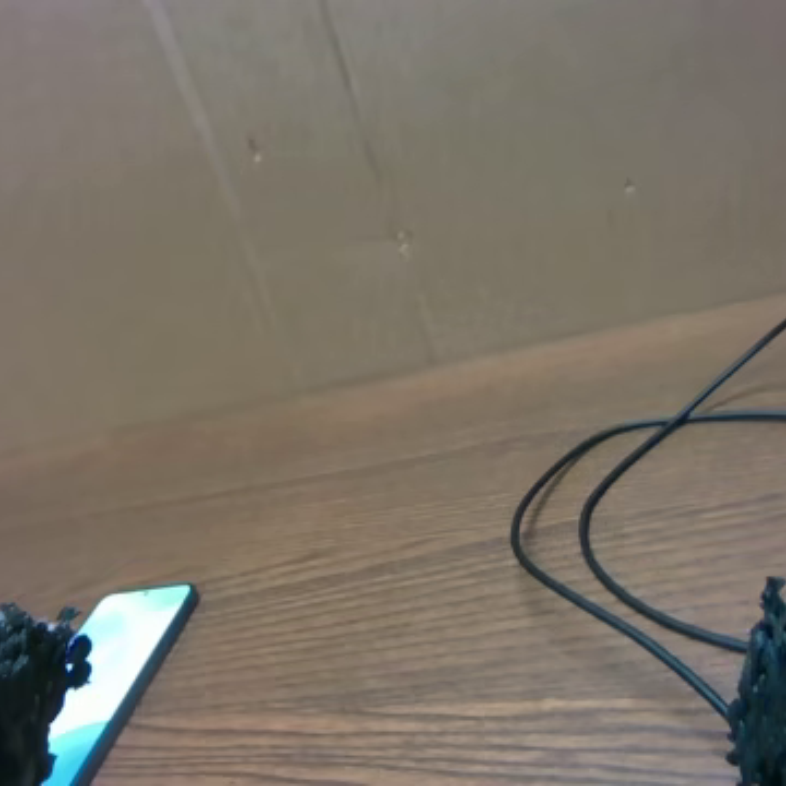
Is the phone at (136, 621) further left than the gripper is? Yes
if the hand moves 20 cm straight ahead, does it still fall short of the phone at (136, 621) Yes
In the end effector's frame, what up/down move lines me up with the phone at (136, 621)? Down 24.2 cm
